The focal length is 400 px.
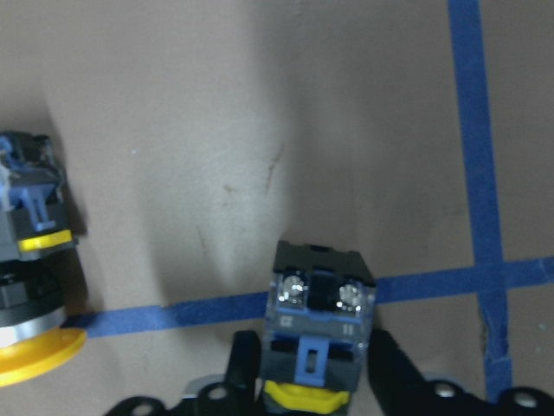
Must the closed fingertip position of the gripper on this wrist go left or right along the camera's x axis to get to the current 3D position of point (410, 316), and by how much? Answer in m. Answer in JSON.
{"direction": "right", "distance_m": 0.036}

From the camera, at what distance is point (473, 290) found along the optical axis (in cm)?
14.5

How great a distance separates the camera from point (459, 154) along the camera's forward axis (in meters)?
0.138

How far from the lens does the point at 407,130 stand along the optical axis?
5.41 inches

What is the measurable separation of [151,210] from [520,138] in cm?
13.1

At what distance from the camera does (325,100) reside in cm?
13.7

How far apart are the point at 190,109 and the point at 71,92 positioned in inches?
1.68

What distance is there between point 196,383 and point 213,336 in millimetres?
29

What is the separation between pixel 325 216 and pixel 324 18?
6.6 centimetres

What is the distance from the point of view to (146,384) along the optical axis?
0.516ft

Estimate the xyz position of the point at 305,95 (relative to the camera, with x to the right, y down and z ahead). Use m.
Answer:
(0.009, -0.039, 0.137)

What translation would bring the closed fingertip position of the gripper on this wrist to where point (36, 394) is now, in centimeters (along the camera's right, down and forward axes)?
(-11.0, 1.7, 0.0)

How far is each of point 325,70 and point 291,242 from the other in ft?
0.199

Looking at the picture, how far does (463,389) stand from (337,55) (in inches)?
4.31

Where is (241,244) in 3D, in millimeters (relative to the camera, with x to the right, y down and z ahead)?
(-14, 13, 147)

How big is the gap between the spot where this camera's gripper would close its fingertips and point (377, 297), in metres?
0.037

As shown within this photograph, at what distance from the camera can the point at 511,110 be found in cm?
13.5

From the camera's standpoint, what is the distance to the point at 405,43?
133 mm

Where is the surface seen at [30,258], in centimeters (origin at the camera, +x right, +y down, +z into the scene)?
(-7.6, 1.5, 12.2)

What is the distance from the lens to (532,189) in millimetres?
139

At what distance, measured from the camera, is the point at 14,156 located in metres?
0.125
